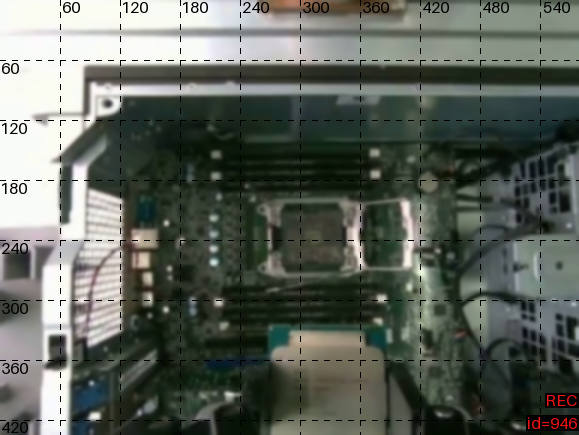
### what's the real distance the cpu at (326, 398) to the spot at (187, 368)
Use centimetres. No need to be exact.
26cm

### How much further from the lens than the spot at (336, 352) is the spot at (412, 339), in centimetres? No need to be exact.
23cm

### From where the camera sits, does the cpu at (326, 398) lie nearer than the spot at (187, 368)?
yep

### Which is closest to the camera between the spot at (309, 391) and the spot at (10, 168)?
the spot at (309, 391)

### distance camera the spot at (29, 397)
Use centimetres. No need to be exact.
39cm

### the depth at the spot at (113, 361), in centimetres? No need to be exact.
29cm

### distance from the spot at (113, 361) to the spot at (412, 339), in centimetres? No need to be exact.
26cm

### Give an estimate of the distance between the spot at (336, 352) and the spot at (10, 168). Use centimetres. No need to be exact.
41cm

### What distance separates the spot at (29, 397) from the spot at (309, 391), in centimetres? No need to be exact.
36cm

